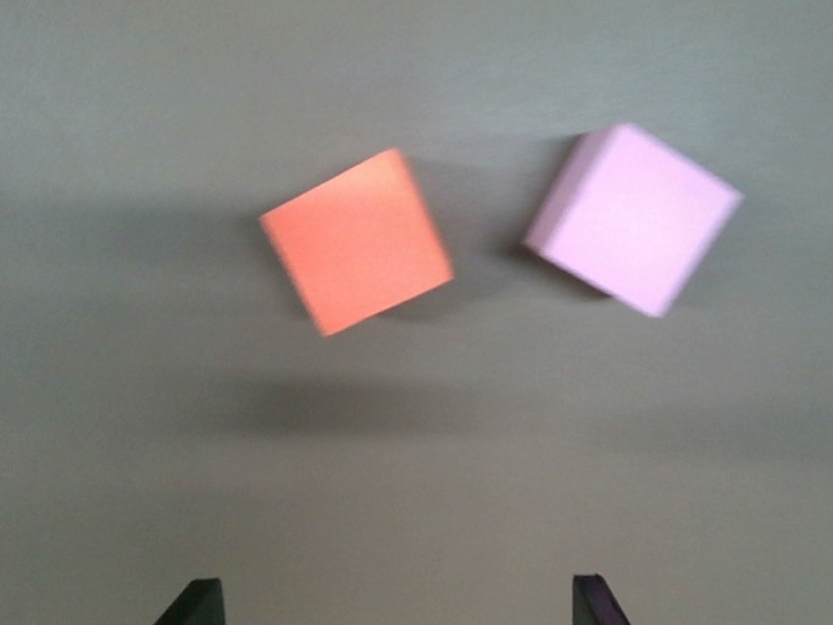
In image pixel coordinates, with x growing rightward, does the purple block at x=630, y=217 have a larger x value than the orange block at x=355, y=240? yes
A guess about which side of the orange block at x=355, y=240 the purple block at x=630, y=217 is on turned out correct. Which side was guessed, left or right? right
